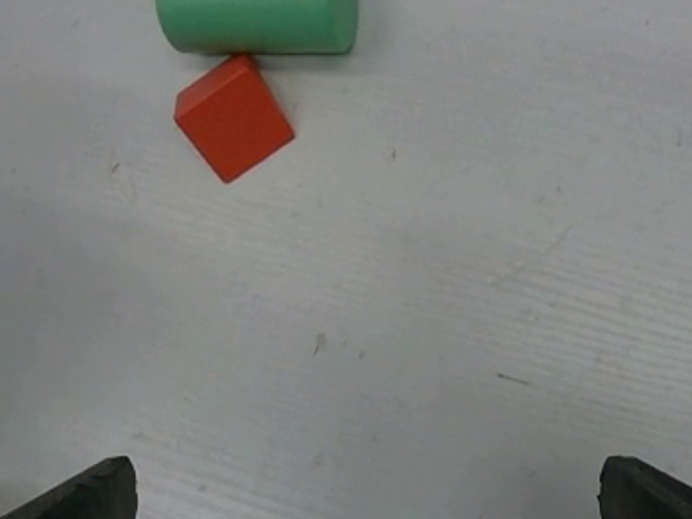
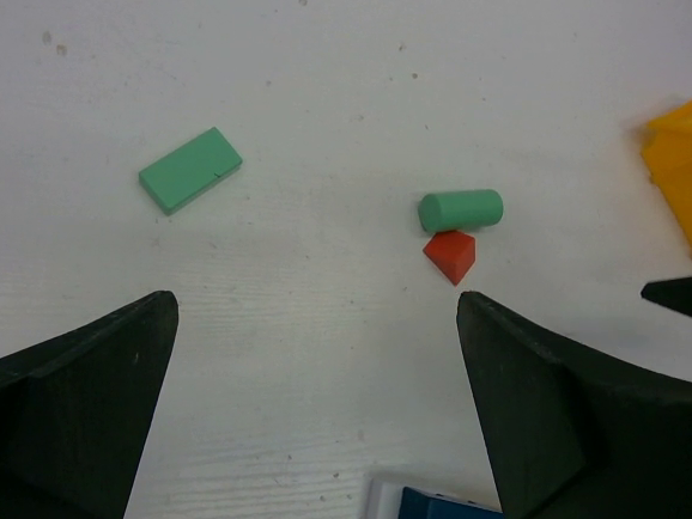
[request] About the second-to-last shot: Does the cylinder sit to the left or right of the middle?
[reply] Left
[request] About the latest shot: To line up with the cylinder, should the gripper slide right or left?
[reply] Right
